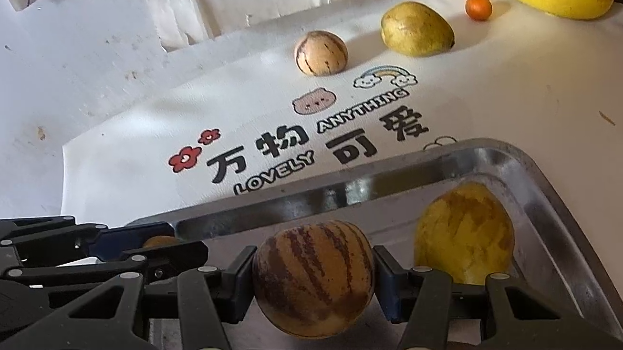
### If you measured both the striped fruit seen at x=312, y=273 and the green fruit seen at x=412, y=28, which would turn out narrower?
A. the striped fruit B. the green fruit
A. the striped fruit

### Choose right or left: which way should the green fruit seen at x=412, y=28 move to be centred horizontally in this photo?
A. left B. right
A. left

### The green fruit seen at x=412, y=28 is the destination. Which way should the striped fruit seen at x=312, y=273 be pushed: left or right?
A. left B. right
B. right

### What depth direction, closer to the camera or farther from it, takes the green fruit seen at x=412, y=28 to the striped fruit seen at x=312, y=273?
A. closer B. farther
A. closer

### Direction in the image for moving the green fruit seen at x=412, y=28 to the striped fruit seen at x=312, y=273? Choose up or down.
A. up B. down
B. down

